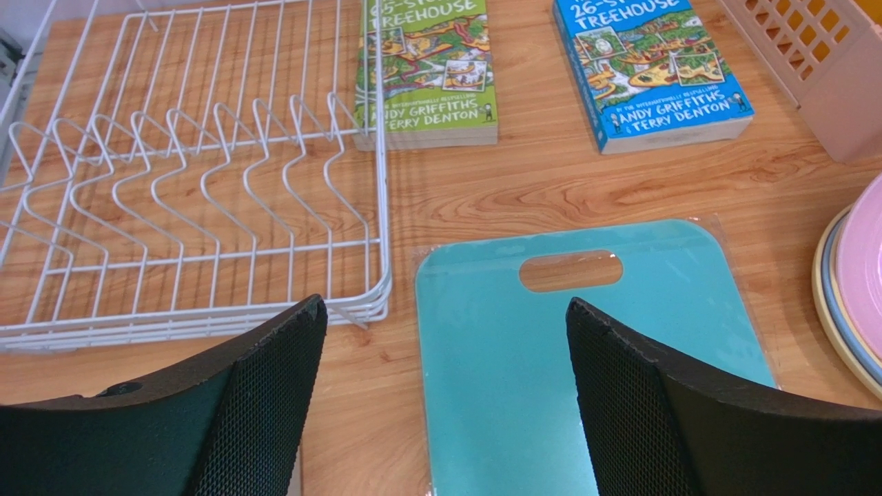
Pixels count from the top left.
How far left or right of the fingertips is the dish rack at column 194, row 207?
Estimate: 22.8 cm to the left.
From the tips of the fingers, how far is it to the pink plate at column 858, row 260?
approx 34.7 cm
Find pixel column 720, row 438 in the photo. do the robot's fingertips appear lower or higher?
In the photo, the robot's fingertips appear higher than pixel column 720, row 438.
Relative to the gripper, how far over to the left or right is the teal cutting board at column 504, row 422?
Best guess: 4.1 cm to the right.
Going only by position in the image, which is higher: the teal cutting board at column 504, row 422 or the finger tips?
The finger tips are higher in the image.
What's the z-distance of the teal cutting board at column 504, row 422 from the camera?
31.5 cm or so.
